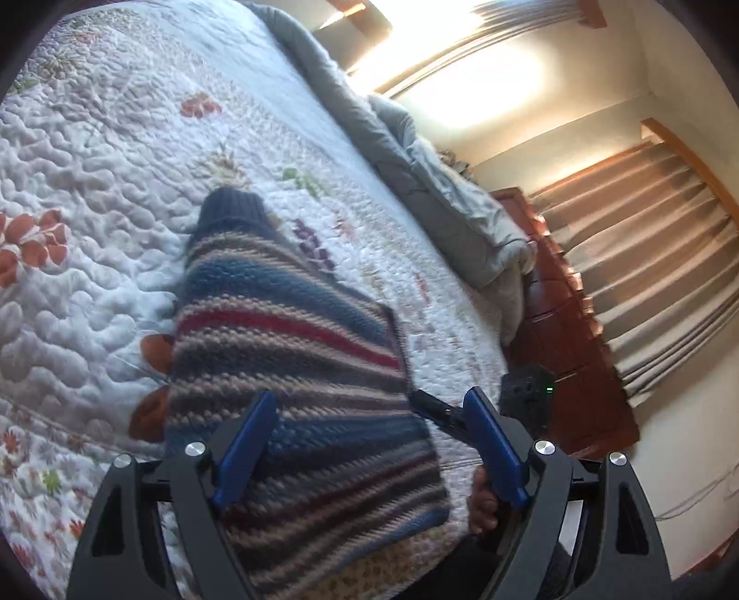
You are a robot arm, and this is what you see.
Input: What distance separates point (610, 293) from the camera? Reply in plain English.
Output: The range from the camera to point (610, 293) is 98.2 centimeters.
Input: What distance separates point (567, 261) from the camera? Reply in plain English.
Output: The range from the camera to point (567, 261) is 120.8 centimeters.
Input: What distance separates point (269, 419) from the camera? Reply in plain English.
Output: The range from the camera to point (269, 419) is 10.1 centimeters.
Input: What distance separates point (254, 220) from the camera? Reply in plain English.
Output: The range from the camera to point (254, 220) is 17.2 centimeters.
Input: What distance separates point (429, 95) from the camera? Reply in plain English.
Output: The range from the camera to point (429, 95) is 133.3 centimeters.
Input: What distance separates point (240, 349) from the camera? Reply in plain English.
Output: The range from the camera to point (240, 349) is 11.8 centimeters.
